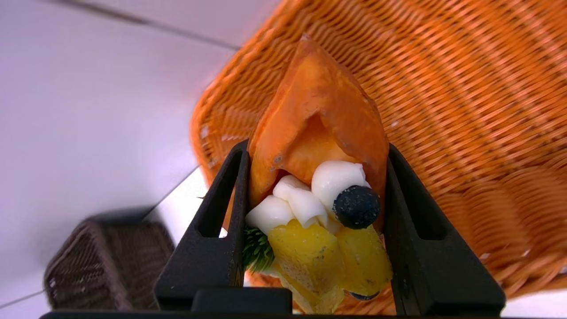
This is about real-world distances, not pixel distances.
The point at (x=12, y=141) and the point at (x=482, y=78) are 12.5 in apart.
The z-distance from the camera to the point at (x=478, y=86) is 7.5 in.
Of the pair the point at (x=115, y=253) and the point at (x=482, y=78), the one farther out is the point at (x=115, y=253).
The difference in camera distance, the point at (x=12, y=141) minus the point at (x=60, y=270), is -12.0 in.
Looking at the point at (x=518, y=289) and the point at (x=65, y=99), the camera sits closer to the point at (x=518, y=289).
